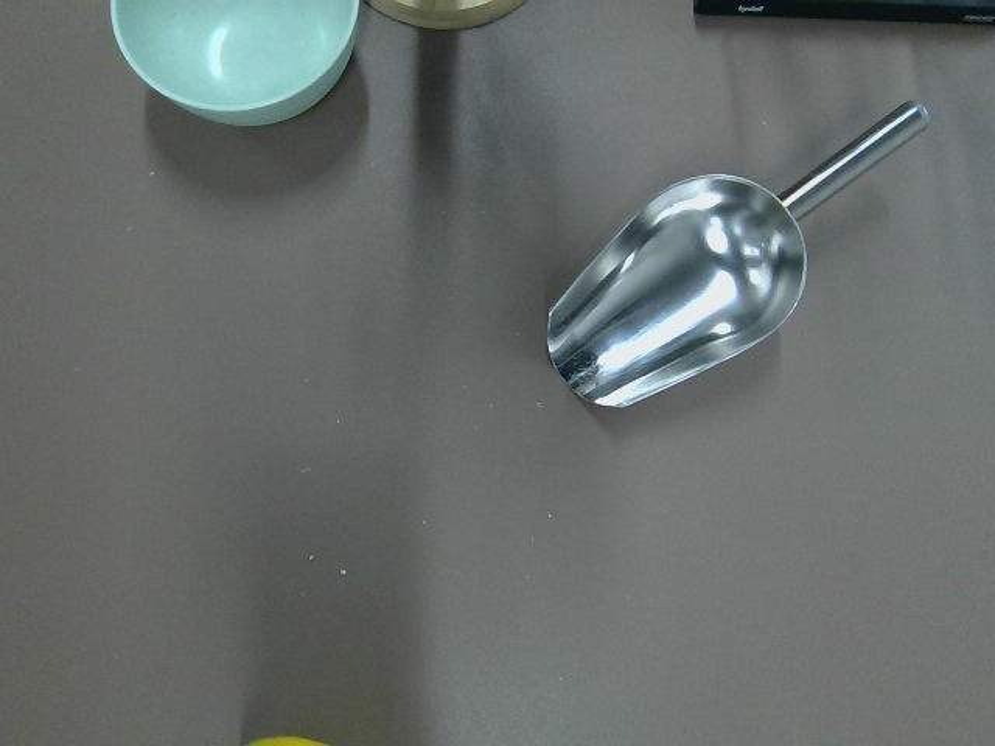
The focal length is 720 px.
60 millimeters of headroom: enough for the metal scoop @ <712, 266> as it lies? Yes
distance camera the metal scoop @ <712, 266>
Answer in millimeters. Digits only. 398
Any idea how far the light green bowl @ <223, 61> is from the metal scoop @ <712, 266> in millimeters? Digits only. 314
